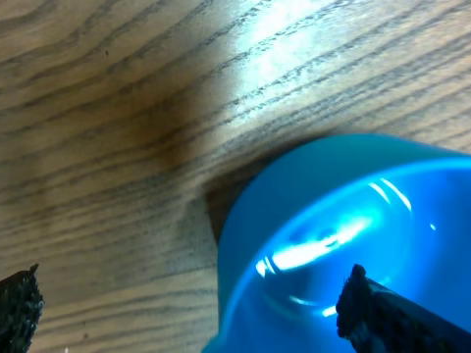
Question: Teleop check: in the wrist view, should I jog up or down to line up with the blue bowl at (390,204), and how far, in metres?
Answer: up: 0.016 meters

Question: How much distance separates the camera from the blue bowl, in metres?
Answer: 0.109 meters

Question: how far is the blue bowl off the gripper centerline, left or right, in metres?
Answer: right: 0.067 meters

